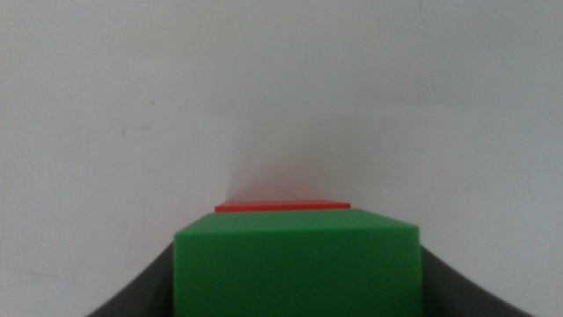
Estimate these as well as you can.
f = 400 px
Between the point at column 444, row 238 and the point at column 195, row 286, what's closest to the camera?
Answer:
point at column 195, row 286
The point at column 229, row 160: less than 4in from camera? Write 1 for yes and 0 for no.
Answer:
0
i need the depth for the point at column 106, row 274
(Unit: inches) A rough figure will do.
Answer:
7
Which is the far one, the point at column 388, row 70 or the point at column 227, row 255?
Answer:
point at column 388, row 70
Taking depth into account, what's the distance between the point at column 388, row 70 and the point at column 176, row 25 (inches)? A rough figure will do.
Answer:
4
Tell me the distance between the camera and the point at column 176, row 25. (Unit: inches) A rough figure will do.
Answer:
8
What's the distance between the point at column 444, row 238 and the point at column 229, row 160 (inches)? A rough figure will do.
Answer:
4
